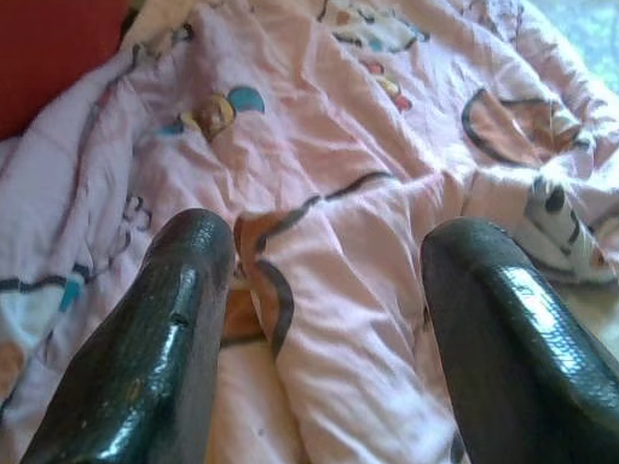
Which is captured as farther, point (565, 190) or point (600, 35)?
point (600, 35)

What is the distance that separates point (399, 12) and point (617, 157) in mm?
473

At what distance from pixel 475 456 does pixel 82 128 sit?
1.597ft

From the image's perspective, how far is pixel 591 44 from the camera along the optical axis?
943mm

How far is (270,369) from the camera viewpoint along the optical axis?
12.67 inches

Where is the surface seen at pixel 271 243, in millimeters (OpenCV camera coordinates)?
(-29, 9, 361)

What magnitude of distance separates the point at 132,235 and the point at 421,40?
23.57 inches

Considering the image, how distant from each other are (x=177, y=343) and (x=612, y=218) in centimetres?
57.6

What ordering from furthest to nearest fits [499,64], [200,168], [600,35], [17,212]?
[600,35]
[499,64]
[200,168]
[17,212]

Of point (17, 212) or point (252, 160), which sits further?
point (252, 160)

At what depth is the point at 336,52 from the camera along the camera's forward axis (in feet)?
2.246

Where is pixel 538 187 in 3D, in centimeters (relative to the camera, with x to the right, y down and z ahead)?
(19.6, -3.8, 42.3)

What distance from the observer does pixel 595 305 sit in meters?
0.484

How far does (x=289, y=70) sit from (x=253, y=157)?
0.202 meters

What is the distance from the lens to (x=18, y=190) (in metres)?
0.374

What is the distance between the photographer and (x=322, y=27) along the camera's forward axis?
0.724m

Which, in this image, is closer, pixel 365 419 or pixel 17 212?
pixel 365 419

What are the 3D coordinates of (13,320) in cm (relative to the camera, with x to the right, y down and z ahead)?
(-19.9, 6.0, 31.9)

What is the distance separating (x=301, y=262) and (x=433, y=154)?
0.307m

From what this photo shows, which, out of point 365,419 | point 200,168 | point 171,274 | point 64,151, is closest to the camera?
point 171,274

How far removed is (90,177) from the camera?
430mm

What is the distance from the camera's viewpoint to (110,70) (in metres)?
0.584

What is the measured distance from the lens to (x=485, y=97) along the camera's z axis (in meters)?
0.692
